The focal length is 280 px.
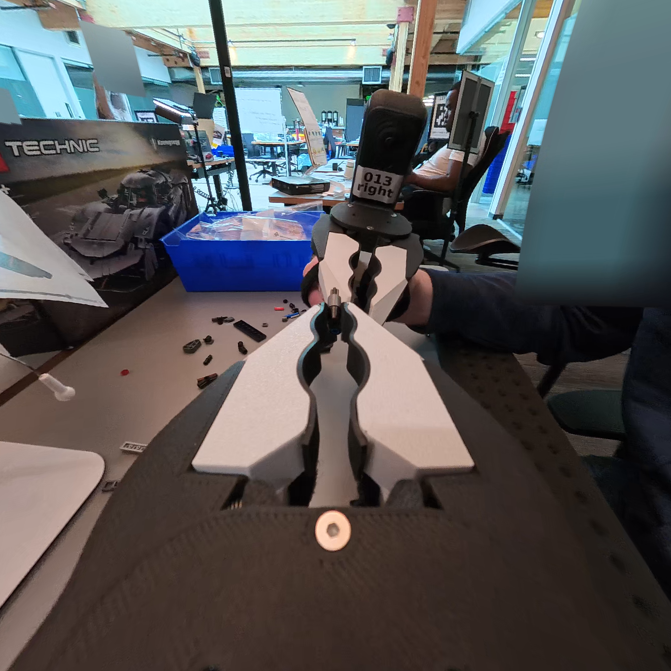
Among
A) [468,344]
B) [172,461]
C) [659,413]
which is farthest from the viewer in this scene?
[468,344]

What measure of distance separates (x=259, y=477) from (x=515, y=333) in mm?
395

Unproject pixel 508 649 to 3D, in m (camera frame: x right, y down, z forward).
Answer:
(0.023, 0.042, 0.038)

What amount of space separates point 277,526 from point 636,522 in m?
0.365

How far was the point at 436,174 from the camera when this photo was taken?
165.1 cm

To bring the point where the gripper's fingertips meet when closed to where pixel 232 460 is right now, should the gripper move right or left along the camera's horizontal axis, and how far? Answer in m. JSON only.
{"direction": "left", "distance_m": 0.024}

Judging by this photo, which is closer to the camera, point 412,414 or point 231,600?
point 231,600

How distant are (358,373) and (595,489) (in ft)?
0.867

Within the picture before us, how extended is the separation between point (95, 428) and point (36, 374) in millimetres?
151

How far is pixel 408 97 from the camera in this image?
196 millimetres

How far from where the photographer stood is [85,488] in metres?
0.239

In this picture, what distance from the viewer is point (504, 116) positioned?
4.137m

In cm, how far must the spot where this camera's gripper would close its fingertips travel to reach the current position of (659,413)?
33.2

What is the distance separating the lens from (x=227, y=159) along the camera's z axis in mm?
3163

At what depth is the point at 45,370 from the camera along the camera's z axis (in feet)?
1.179

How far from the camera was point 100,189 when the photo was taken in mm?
411

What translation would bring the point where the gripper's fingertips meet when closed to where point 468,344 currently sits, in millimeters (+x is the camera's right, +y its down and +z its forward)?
(183, 27, 235)

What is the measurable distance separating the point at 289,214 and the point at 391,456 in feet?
2.082

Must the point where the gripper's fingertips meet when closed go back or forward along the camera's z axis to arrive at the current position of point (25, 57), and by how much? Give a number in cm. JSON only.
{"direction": "forward", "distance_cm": 465.5}

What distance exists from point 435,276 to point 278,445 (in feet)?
1.078

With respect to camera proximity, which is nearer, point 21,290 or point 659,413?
point 21,290

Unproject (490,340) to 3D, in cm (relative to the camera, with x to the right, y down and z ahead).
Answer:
(20.5, 0.7, 37.2)

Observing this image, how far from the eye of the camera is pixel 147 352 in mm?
390

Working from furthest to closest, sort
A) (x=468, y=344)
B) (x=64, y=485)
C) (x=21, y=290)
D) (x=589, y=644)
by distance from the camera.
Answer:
(x=468, y=344) → (x=64, y=485) → (x=21, y=290) → (x=589, y=644)

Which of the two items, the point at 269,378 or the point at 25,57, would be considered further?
the point at 25,57

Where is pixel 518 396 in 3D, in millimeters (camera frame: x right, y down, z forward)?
(201, 66, 309)

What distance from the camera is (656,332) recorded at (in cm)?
26.7
